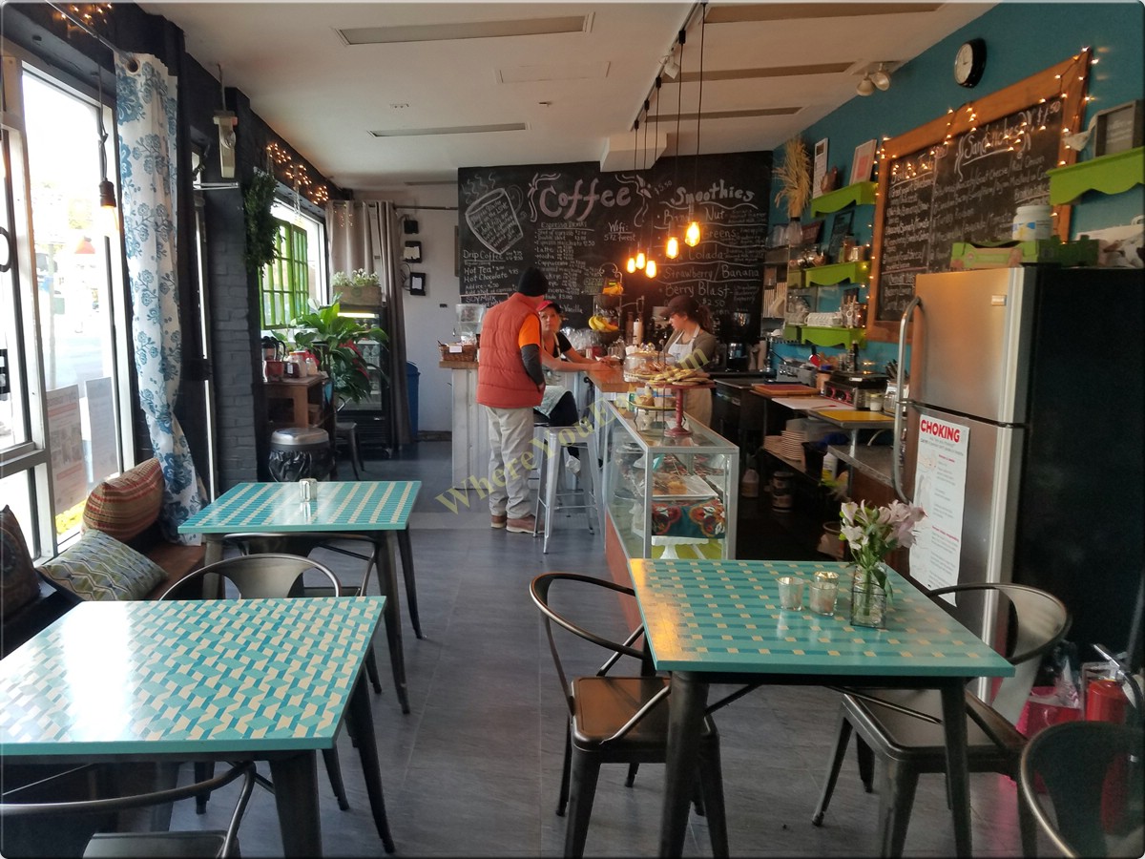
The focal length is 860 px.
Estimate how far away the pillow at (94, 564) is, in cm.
326.0
